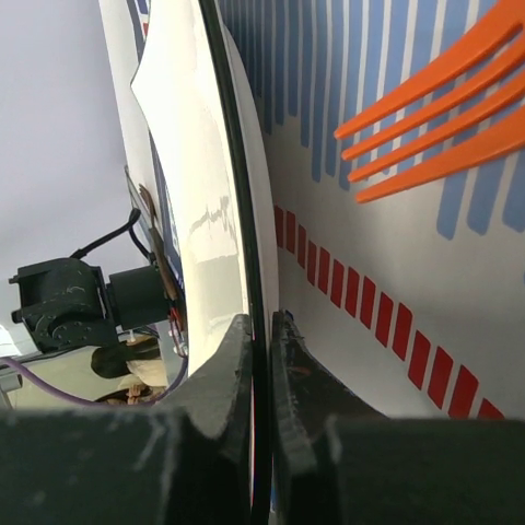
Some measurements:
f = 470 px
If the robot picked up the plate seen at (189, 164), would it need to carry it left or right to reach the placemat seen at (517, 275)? Right
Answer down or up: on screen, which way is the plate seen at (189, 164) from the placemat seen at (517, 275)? Up
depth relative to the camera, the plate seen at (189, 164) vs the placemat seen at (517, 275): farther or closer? Farther
